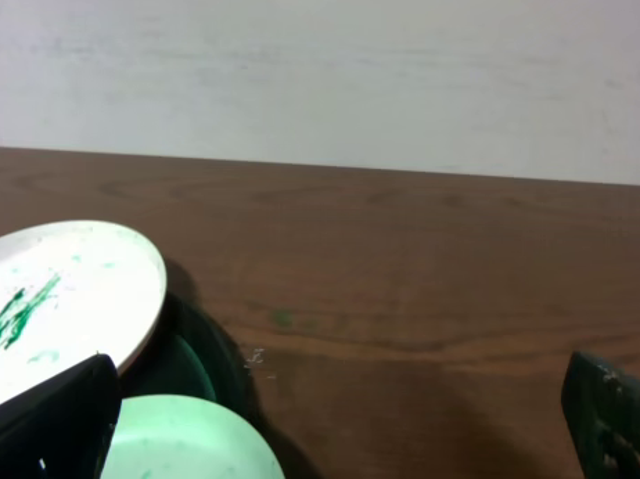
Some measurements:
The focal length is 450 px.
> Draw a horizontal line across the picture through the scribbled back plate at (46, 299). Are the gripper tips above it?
No.
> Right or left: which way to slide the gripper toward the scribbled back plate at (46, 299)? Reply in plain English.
Left!
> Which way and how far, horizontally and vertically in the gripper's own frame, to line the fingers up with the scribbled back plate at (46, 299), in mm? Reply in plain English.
You'd move 215 millimeters to the left and 116 millimeters down.
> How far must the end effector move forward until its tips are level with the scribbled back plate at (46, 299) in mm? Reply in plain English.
Looks like 208 millimeters.
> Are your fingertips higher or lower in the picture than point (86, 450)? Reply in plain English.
In the picture, the fingertips appear higher than point (86, 450).
